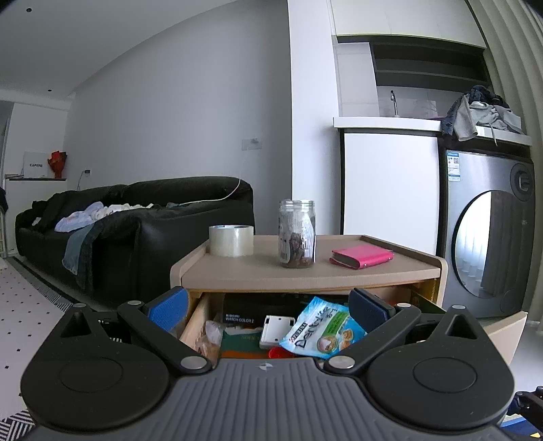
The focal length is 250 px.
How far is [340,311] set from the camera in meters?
0.311

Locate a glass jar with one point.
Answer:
[297, 233]

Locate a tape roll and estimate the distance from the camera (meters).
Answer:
[231, 240], 0.488 meters

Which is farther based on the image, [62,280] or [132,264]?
[62,280]

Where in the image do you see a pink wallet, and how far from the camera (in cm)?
(362,256), 39.0 cm

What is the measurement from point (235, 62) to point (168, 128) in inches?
34.55

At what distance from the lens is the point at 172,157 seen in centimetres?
215.7

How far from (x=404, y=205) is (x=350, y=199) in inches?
10.17

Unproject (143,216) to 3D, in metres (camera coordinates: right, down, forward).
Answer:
(-0.472, -0.037, 0.878)

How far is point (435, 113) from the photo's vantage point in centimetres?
138.6

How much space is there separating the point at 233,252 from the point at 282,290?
164 millimetres

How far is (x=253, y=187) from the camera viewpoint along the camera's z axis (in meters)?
1.910

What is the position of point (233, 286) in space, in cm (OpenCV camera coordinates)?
(-4.7, 8.2, 33.8)

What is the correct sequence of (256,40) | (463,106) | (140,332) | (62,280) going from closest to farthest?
(140,332), (463,106), (62,280), (256,40)

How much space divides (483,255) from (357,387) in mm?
1250

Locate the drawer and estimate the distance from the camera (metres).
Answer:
[200, 315], 0.352 metres

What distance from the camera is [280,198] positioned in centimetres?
184.5

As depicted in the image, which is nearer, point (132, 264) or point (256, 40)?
point (132, 264)

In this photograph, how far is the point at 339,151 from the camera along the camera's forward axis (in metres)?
1.218

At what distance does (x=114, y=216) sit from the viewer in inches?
40.13

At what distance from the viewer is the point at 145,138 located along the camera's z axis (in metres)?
2.275

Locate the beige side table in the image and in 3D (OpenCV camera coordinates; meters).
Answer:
[238, 271], at (-0.045, 0.068, 0.378)
